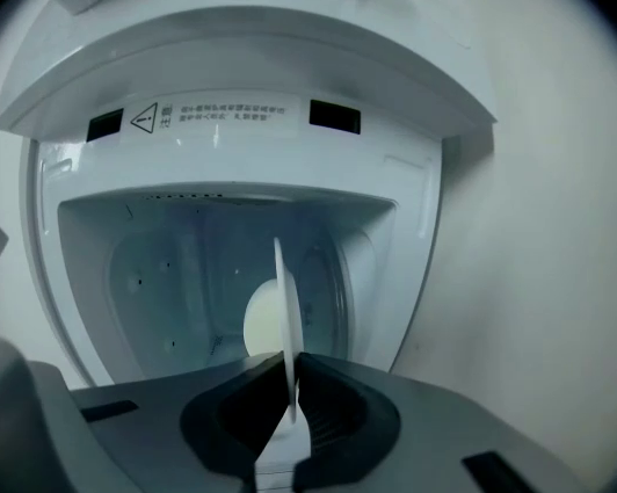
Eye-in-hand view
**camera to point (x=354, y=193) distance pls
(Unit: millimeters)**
About 75mm.

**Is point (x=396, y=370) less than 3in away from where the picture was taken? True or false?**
False.

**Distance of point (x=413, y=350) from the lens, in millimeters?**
About 118mm.

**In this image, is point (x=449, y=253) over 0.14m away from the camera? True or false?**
False.

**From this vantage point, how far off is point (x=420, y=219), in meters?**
About 0.088m.

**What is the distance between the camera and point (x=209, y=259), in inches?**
About 10.8in.

